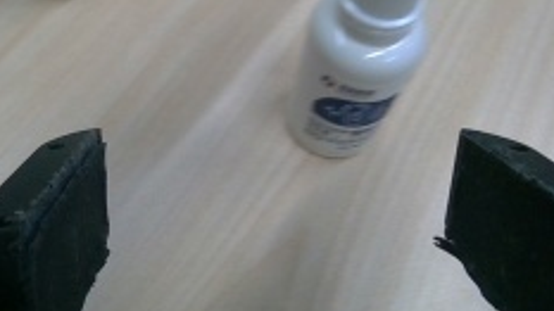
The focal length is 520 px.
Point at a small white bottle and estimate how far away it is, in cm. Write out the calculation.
Pixel: (364, 51)
Edge pixels: (324, 2), (418, 62)
Size in pixels = sqrt((418 - 324)^2 + (62 - 2)^2) = 112 px
Physical size ≈ 2.8 cm
Distance from the camera = focal length * physical size / size in pixels = 520 * 2.8 / 112 = 13.0 cm
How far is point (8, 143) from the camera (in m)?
0.170
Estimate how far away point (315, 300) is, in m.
0.153
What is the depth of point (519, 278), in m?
0.079
